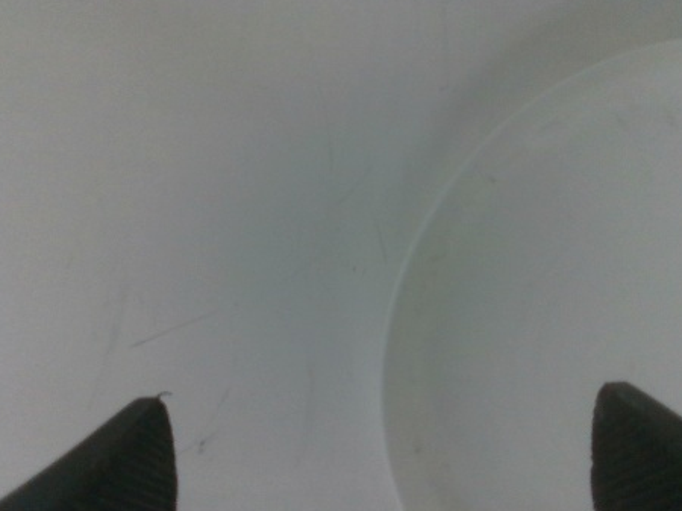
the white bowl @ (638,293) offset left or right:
Right 7.3 centimeters
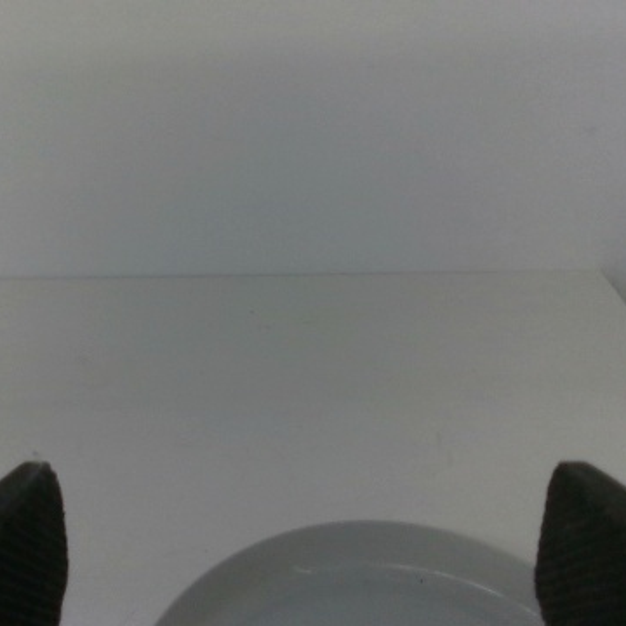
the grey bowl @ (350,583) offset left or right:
Right 3.4 centimeters
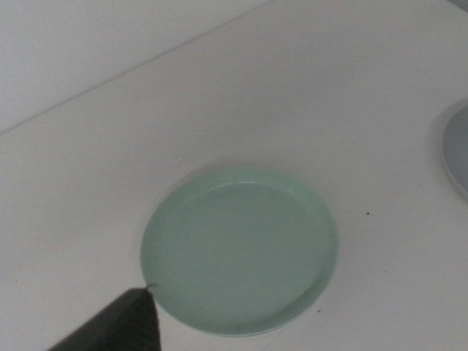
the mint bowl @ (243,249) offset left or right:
Left 6.8 centimeters
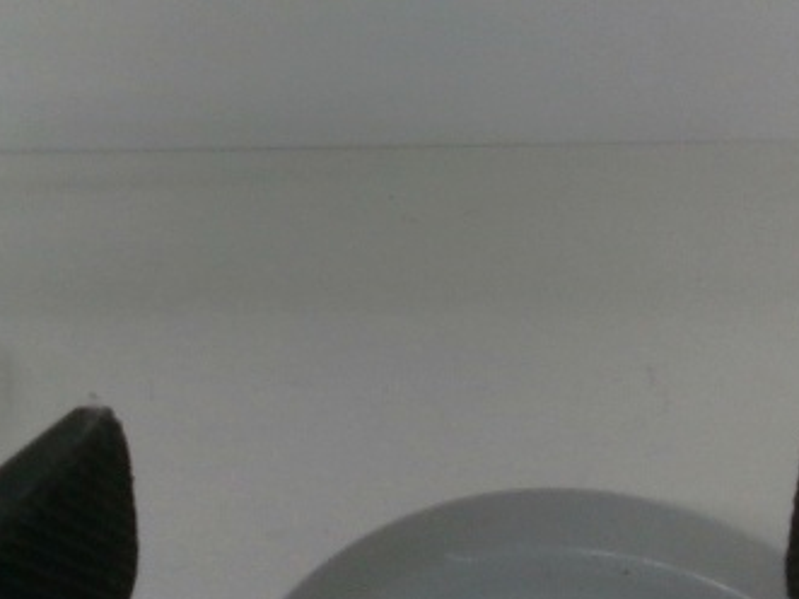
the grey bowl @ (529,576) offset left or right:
Right 3.3 centimeters
